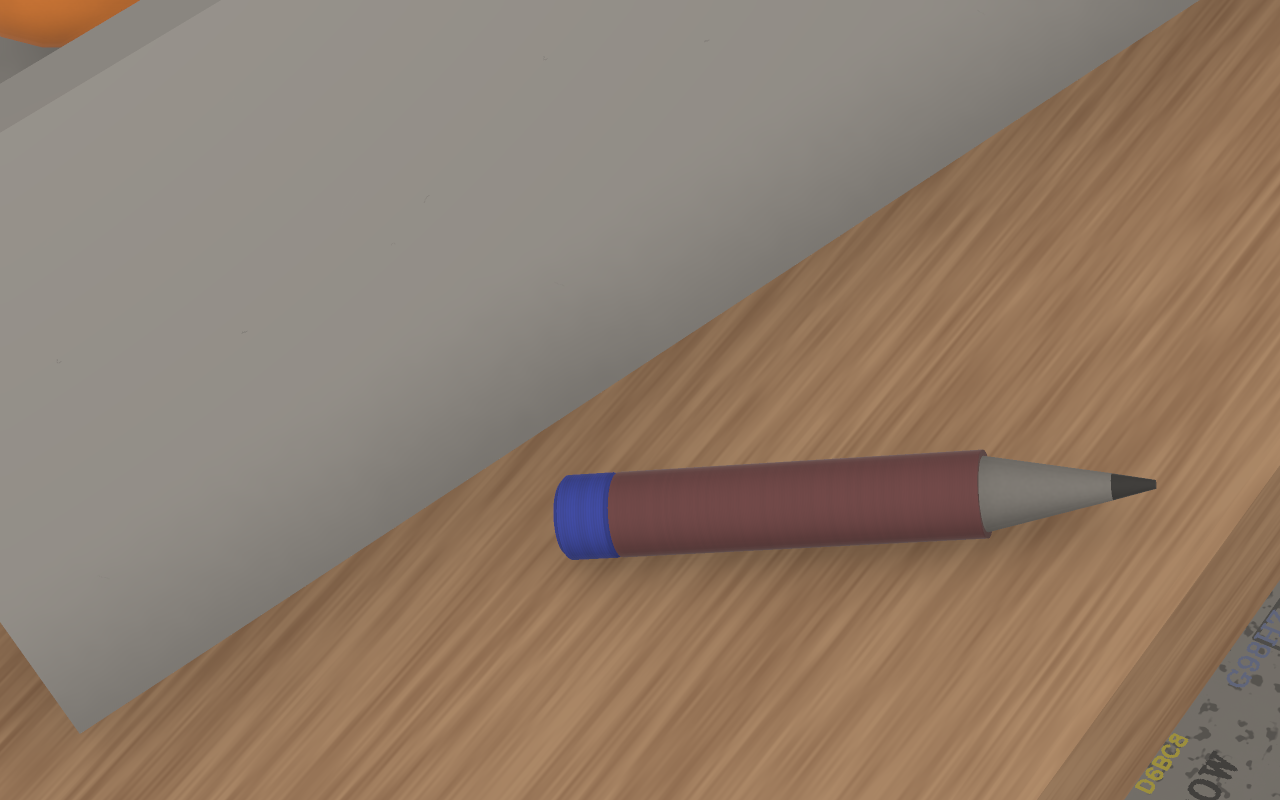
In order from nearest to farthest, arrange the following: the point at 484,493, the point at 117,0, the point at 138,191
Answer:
1. the point at 138,191
2. the point at 484,493
3. the point at 117,0

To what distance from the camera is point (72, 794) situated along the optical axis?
489 mm

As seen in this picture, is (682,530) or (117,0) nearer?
(682,530)

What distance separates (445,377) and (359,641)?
5.0 centimetres

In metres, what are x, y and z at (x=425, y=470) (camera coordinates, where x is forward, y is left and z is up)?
(0.509, 0.040, -0.013)

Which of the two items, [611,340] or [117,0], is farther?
[117,0]

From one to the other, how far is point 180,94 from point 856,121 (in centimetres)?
14.1

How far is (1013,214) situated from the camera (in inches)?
20.63

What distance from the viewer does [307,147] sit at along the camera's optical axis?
455 mm

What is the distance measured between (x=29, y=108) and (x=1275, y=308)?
0.221 m

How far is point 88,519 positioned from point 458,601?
6.8 cm

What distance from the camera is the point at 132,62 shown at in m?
0.429

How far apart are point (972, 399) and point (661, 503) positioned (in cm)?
6.2

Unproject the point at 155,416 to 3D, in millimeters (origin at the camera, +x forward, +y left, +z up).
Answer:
(469, 83, -3)

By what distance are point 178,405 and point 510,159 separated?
0.236 ft

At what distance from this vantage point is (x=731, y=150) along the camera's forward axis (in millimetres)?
506

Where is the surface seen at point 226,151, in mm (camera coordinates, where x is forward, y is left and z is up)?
(447, 68, 41)

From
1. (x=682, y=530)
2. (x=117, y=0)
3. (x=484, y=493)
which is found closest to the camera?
(x=682, y=530)

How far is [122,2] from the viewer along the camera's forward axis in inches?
23.89

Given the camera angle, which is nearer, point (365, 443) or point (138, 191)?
point (138, 191)

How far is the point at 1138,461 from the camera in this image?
0.475 m

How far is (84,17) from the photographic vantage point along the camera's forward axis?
60.6cm

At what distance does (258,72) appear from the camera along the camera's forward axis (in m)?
0.442
